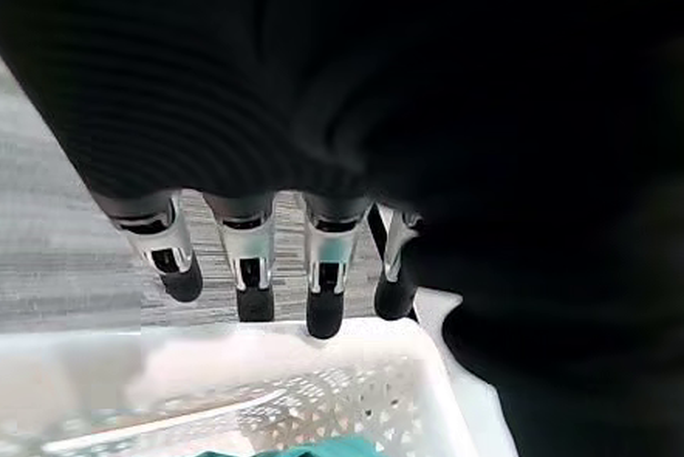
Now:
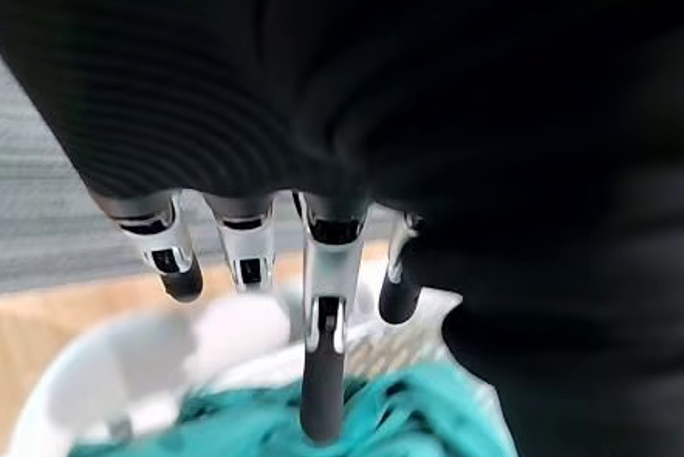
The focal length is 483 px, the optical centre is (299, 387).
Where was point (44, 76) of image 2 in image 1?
on the gripper
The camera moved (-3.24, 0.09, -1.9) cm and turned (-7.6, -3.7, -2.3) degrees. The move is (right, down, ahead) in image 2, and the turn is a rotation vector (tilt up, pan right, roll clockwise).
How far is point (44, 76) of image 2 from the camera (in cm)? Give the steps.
In image 1: it moves with the camera, so can't triangulate
Depth by eye ≈ 6.5 cm
